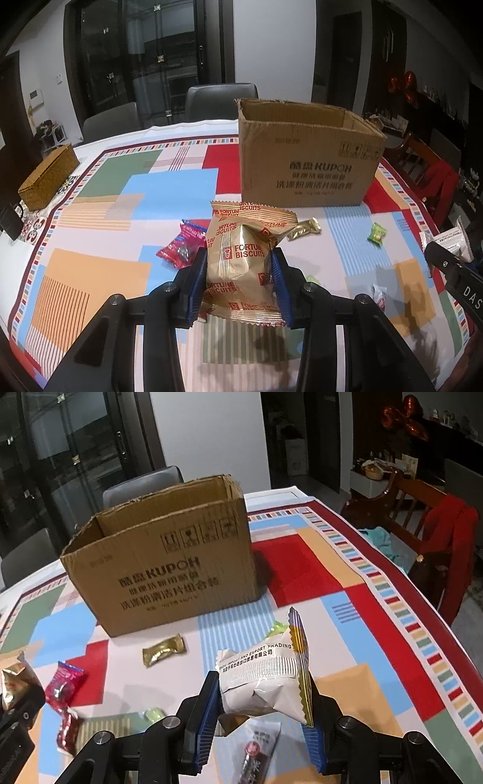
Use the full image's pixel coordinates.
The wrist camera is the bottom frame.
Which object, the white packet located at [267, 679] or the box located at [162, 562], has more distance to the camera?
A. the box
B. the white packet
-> A
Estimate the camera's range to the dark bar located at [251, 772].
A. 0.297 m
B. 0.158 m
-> B
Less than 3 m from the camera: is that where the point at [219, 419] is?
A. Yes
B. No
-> A
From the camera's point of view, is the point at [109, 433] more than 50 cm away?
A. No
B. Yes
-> B
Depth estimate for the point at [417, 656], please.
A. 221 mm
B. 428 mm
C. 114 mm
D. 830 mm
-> A
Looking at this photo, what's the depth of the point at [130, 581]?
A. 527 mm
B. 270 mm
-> B
